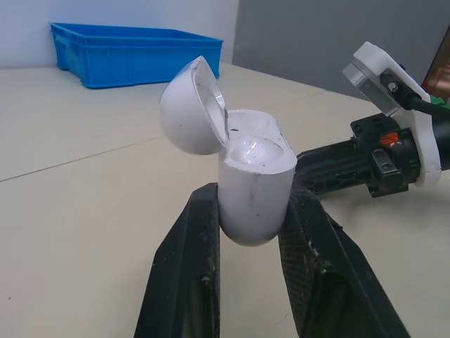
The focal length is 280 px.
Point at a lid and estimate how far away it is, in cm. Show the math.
Location: (194, 115)
Opposite edges: (177, 74), (209, 154)
Size in pixels = √((209 - 177)² + (154 - 74)²) = 86 px
Physical size ≈ 2.2 cm
Distance from the camera = focal length · physical size / size in pixels = 280 · 2.2 / 86 = 7.2 cm
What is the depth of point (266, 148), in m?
0.073
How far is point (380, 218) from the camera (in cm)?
22.0
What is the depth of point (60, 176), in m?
0.235
